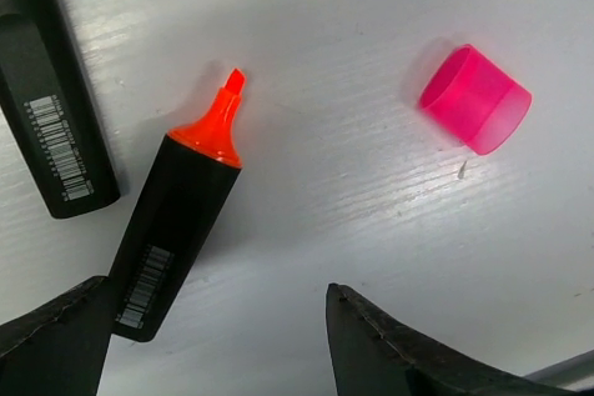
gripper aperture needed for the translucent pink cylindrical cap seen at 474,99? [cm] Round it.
3 cm

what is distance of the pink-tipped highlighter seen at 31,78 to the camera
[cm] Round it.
The pink-tipped highlighter seen at 31,78 sits about 14 cm away.

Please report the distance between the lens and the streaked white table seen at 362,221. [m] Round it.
0.19 m or so.

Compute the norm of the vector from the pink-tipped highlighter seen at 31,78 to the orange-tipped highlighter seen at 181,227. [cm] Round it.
I get 6 cm.

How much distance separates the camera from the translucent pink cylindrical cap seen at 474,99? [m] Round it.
Depth: 0.17 m.

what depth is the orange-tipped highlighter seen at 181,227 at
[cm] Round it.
I'd say 16 cm.

